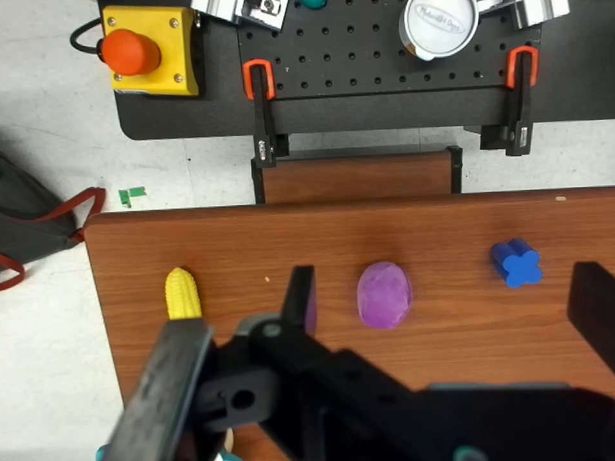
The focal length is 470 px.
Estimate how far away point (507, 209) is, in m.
0.484
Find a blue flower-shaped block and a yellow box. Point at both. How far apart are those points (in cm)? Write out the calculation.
Blue flower-shaped block: at (517, 263), depth ≈ 45.4 cm
Yellow box: at (175, 46), depth ≈ 42.4 cm
Difference across the image ≈ 37.5 cm
Depth difference = 45.4 − 42.4 = 3.0 cm
Total distance = √(difference across the image² + depth difference²) = √(37.5² + 3.0²) = 37.6 cm
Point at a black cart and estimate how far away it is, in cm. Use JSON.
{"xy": [387, 112], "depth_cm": 46.7}
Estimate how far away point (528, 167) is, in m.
1.230
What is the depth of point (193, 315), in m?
0.499
